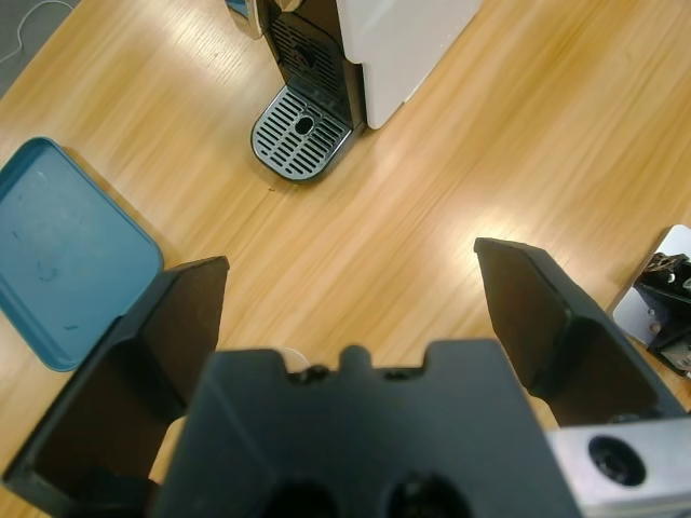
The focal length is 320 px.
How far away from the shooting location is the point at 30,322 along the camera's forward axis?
0.339 m

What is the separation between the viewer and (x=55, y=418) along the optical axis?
0.183 feet

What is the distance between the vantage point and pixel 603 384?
6.9 cm

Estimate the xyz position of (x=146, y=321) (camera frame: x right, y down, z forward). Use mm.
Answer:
(-49, 10, 75)

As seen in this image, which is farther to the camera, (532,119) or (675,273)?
(532,119)

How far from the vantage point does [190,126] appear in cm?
34.7

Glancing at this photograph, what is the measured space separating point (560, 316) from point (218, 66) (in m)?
0.418

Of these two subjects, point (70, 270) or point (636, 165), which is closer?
point (636, 165)

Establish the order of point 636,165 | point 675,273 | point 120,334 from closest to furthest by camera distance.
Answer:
1. point 120,334
2. point 675,273
3. point 636,165

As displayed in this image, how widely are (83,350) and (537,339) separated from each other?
16.34 inches

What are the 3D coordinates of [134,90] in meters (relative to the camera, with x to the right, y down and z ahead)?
(-0.247, -0.215, 0.359)

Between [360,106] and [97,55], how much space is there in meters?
0.342

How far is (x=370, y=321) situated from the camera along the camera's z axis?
0.308 metres

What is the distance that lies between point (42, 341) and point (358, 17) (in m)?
0.425

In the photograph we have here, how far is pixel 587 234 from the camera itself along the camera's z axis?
0.970 feet

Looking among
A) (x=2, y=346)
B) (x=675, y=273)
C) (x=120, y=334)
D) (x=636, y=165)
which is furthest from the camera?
(x=2, y=346)

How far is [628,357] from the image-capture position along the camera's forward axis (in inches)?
2.47

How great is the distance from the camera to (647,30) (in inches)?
12.17

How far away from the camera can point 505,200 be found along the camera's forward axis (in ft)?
1.005

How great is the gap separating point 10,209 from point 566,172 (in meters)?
0.599

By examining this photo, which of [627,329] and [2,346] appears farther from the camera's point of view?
[2,346]

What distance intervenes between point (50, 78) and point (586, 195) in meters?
0.614

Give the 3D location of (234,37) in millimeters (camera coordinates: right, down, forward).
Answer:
(-131, -270, 353)
